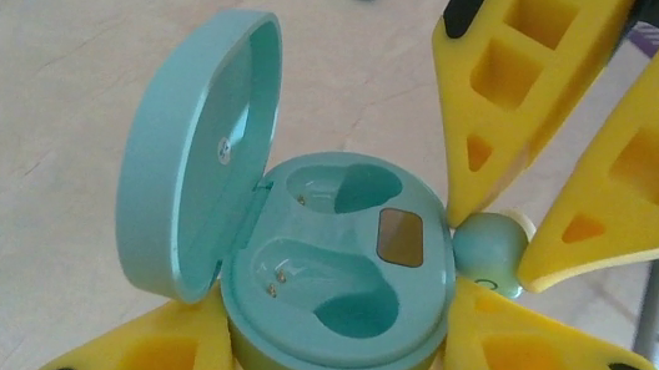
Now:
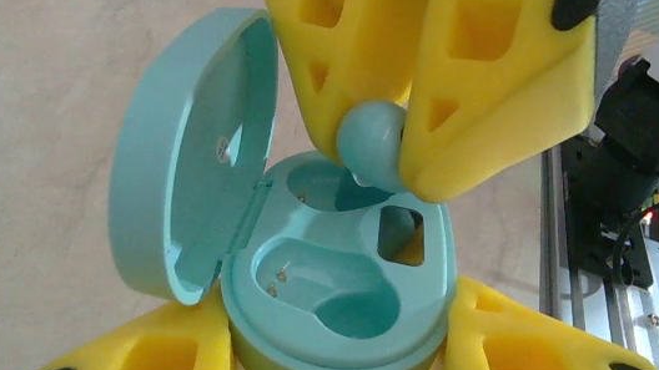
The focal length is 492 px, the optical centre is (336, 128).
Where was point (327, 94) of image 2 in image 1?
moved
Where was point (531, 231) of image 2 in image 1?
hidden
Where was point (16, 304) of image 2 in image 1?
[108, 134]
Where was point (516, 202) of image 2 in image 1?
hidden
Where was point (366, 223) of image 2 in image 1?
moved
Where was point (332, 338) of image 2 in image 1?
moved
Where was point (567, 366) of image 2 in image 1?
on the gripper
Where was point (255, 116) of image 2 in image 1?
moved
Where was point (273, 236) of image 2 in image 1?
moved
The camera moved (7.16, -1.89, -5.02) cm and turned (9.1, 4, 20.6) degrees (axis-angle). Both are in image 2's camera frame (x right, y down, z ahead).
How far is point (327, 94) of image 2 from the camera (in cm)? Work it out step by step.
Match in image 1: it moved, so can't triangulate
Depth by eye ≈ 8.9 cm
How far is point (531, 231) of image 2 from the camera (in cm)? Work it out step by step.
Match in image 1: hidden, so can't triangulate
Depth by eye ≈ 44.0 cm
